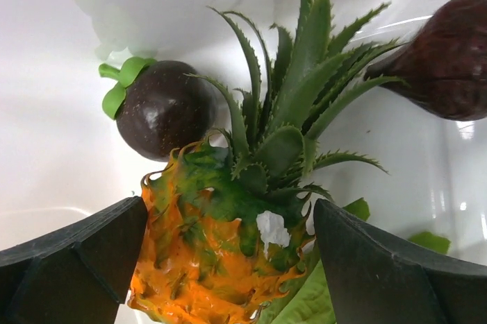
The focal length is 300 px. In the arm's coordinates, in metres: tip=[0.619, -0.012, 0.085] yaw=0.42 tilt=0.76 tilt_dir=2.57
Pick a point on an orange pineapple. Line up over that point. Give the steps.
Orange pineapple: at (217, 270)
Going straight down, the gripper lands at: (228, 203)
Gap right in the image ≈ 0.014 m (as if seen from straight overhead; perspective puts the point's pixel left of the landing spot)
Gap up in the image ≈ -0.013 m
Image right, in the arm's axes = (cos(yaw), sin(yaw)) = (cos(0.42), sin(0.42)) = (0.913, 0.408)
Image up, in the arm's axes = (-sin(yaw), cos(yaw)) = (-0.408, 0.913)
Move = gap right × image right + gap up × image up = 0.014 × (0.913, 0.408) + (-0.013) × (-0.408, 0.913) = (0.018, -0.006) m
Target = tip + move = (0.619, -0.012) + (0.018, -0.006) = (0.637, -0.018) m
Distance to move = √(0.018² + (-0.006)²) = 0.019 m
Lined up before the move (within 0.02 m)? 0.019 < 0.02, so yes
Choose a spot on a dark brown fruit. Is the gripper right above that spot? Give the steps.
Dark brown fruit: at (471, 55)
Going straight down, the gripper lands at: (228, 203)
Gap right in the image ≈ 0.090 m
Gap up in the image ≈ 0.068 m
Image right, in the arm's axes = (cos(yaw), sin(yaw)) = (cos(0.42), sin(0.42)) = (0.913, 0.408)
Image up, in the arm's axes = (-sin(yaw), cos(yaw)) = (-0.408, 0.913)
Move = gap right × image right + gap up × image up = 0.090 × (0.913, 0.408) + 0.068 × (-0.408, 0.913) = (0.054, 0.099) m
Target = tip + move = (0.619, -0.012) + (0.054, 0.099) = (0.673, 0.087) m
Distance to move = √(0.054² + 0.099²) = 0.113 m
Lined up (within 0.02 m)? 0.113 ≥ 0.02, so no
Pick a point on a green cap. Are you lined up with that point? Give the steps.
Green cap: at (130, 71)
Going straight down, the gripper lands at: (228, 203)
Gap right in the image ≈ -0.069 m
Gap up in the image ≈ 0.065 m
Image right, in the arm's axes = (cos(yaw), sin(yaw)) = (cos(0.42), sin(0.42)) = (0.913, 0.408)
Image up, in the arm's axes = (-sin(yaw), cos(yaw)) = (-0.408, 0.913)
Move = gap right × image right + gap up × image up = -0.069 × (0.913, 0.408) + 0.065 × (-0.408, 0.913) = (-0.090, 0.031) m
Target = tip + move = (0.619, -0.012) + (-0.090, 0.031) = (0.529, 0.019) m
Distance to move = √((-0.090)² + 0.031²) = 0.095 m
Lined up (within 0.02 m)? 0.095 ≥ 0.02, so no
